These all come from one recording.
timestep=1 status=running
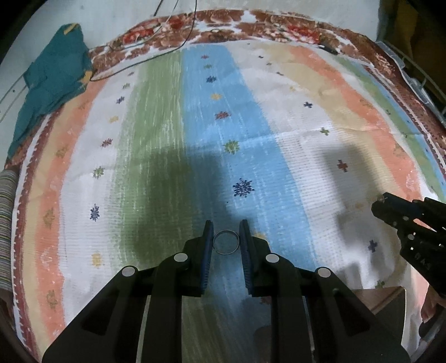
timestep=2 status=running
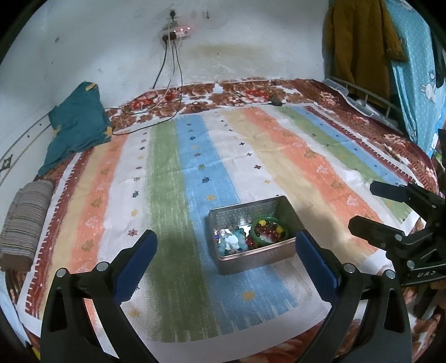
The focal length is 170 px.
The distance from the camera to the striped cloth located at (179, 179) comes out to 43.7 centimetres.
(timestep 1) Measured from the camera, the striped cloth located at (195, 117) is 23.5 centimetres away.
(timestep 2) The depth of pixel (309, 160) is 47.5 centimetres.
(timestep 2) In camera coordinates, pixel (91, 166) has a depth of 49.7 centimetres.
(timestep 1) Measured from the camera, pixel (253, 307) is 13.0 centimetres away.
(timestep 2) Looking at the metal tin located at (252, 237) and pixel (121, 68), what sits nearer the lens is the metal tin located at (252, 237).
